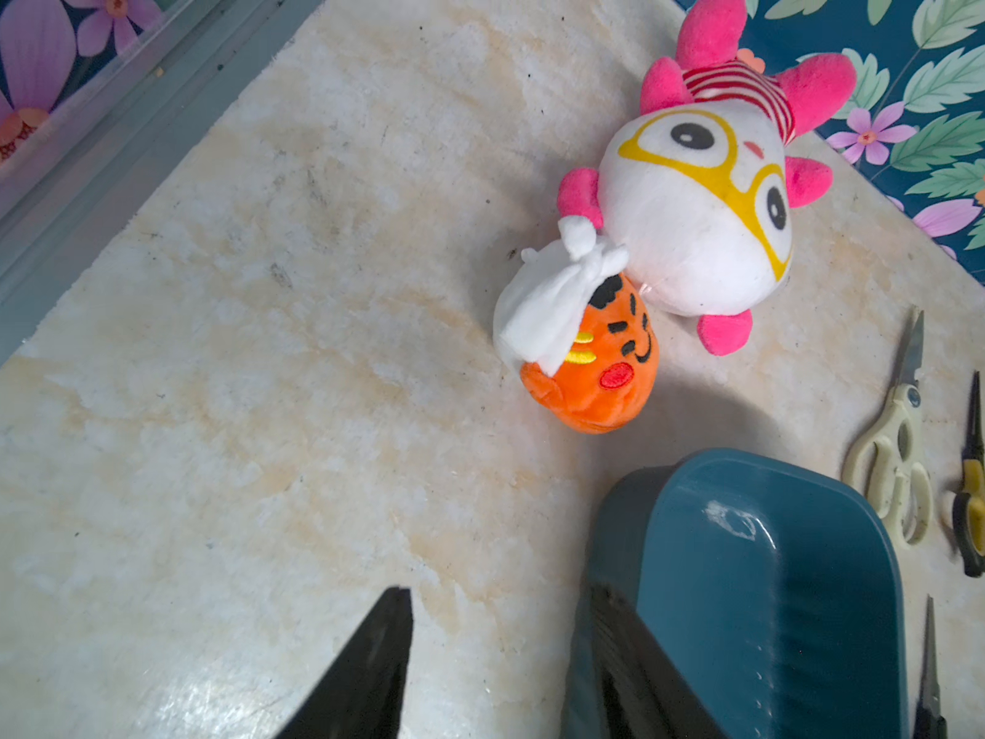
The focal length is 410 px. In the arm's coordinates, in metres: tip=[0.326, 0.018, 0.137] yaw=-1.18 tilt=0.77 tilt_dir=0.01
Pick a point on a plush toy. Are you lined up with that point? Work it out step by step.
Plush toy: pixel (574, 337)
Spot straight below the gripper: (424, 537)
Error right in the picture ~ 0.053 m
Error up in the picture ~ 0.085 m
Picture right, in the arm's axes = (cos(yaw), sin(yaw)) = (cos(-1.18), sin(-1.18)) = (0.381, -0.925)
Picture up, in the arm's axes = (-sin(yaw), cos(yaw)) = (0.925, 0.381)
Move = error right * picture right + error up * picture up = 0.053 * (0.381, -0.925) + 0.085 * (0.925, 0.381) = (0.099, -0.017) m
New position = tip + move = (0.326, 0.018) + (0.099, -0.017) = (0.425, 0.001) m
Distance to move = sqrt(0.099**2 + (-0.017)**2) = 0.100 m
Lined up (within 0.02 m)? 0.100 >= 0.02, so no
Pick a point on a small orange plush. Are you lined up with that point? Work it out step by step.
Small orange plush: pixel (598, 388)
Spot straight below the gripper: (424, 537)
Error right in the picture ~ 0.069 m
Error up in the picture ~ 0.066 m
Picture right, in the arm's axes = (cos(yaw), sin(yaw)) = (cos(-1.18), sin(-1.18)) = (0.381, -0.925)
Picture up, in the arm's axes = (-sin(yaw), cos(yaw)) = (0.925, 0.381)
Move = error right * picture right + error up * picture up = 0.069 * (0.381, -0.925) + 0.066 * (0.925, 0.381) = (0.087, -0.039) m
New position = tip + move = (0.326, 0.018) + (0.087, -0.039) = (0.413, -0.021) m
Distance to move = sqrt(0.087**2 + (-0.039)**2) = 0.095 m
Lined up (within 0.02 m)? 0.095 >= 0.02, so no
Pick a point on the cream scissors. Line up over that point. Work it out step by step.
Cream scissors: pixel (886, 463)
Spot straight below the gripper: (424, 537)
Error right in the picture ~ 0.346 m
Error up in the picture ~ 0.037 m
Picture right, in the arm's axes = (cos(yaw), sin(yaw)) = (cos(-1.18), sin(-1.18)) = (0.381, -0.925)
Picture up, in the arm's axes = (-sin(yaw), cos(yaw)) = (0.925, 0.381)
Move = error right * picture right + error up * picture up = 0.346 * (0.381, -0.925) + 0.037 * (0.925, 0.381) = (0.166, -0.306) m
New position = tip + move = (0.326, 0.018) + (0.166, -0.306) = (0.492, -0.288) m
Distance to move = sqrt(0.166**2 + (-0.306)**2) = 0.348 m
Already lined up (within 0.02 m)? 0.348 >= 0.02, so no
